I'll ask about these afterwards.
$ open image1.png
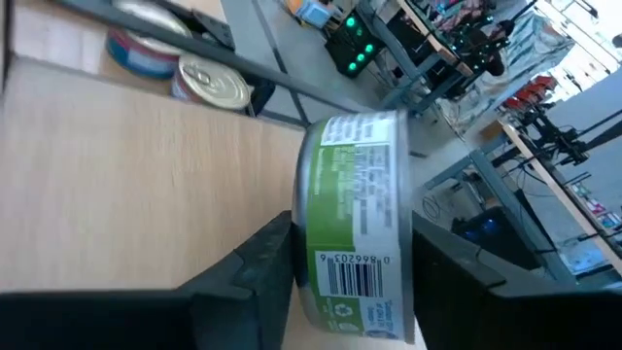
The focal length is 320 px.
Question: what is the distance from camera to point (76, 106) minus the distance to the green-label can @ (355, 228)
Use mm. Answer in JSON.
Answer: {"estimate_mm": 38}

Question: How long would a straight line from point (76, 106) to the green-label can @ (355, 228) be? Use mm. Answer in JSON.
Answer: {"estimate_mm": 120}

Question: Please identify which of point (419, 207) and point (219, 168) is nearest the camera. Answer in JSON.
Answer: {"estimate": "point (219, 168)"}

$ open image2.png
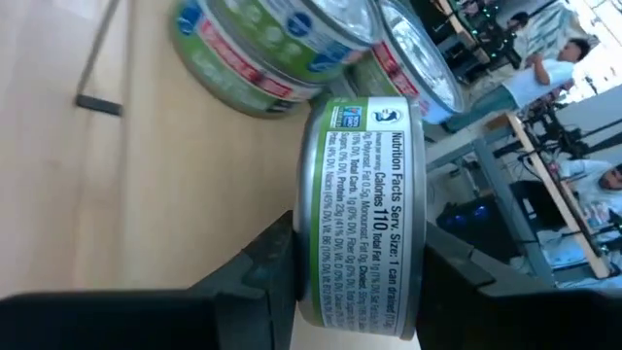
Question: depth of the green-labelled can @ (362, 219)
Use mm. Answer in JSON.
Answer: {"estimate_mm": 79}

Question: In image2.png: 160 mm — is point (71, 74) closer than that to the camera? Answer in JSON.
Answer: {"estimate": false}

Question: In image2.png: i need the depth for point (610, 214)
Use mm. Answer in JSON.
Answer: {"estimate_mm": 2162}

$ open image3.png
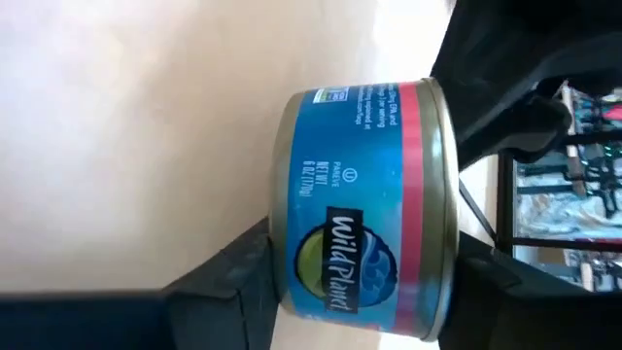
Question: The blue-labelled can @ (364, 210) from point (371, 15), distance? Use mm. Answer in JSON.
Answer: {"estimate_mm": 210}

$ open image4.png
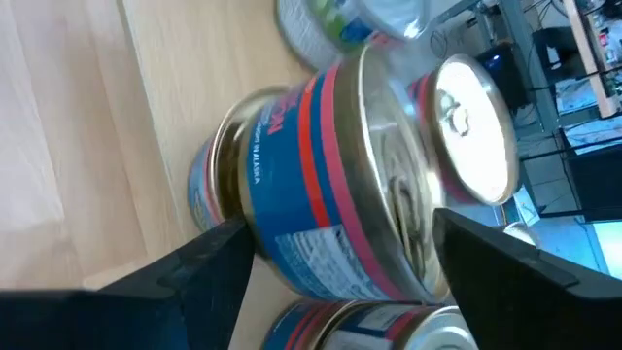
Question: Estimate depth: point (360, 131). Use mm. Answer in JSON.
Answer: {"estimate_mm": 78}

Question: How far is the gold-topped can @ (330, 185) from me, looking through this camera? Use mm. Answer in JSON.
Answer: {"estimate_mm": 81}

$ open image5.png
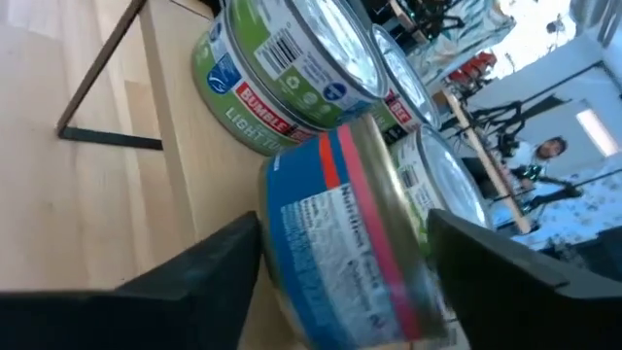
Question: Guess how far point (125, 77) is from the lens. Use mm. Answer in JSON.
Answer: {"estimate_mm": 305}

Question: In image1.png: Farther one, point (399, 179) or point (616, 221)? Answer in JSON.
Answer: {"estimate": "point (616, 221)"}

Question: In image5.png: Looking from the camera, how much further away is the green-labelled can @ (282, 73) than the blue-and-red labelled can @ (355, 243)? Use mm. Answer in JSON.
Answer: {"estimate_mm": 42}

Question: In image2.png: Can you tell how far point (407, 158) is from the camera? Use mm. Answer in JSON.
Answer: {"estimate_mm": 80}

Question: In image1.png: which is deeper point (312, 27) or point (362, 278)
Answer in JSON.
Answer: {"estimate": "point (312, 27)"}

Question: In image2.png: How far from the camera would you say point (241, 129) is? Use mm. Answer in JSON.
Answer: {"estimate_mm": 151}

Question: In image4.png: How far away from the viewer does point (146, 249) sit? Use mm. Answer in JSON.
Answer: {"estimate_mm": 272}

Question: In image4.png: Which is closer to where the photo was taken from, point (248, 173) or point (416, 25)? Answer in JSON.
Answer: {"estimate": "point (248, 173)"}

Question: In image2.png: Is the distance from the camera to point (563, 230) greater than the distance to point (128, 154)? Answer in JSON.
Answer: {"estimate": true}

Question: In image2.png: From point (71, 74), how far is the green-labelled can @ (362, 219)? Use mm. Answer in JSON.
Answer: {"estimate_mm": 287}

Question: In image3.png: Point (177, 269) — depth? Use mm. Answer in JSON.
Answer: {"estimate_mm": 110}

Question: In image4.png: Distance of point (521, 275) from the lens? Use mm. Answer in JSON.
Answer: {"estimate_mm": 66}

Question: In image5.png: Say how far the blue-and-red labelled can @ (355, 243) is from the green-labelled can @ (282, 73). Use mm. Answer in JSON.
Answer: {"estimate_mm": 79}

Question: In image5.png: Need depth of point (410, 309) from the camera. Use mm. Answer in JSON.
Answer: {"estimate_mm": 90}

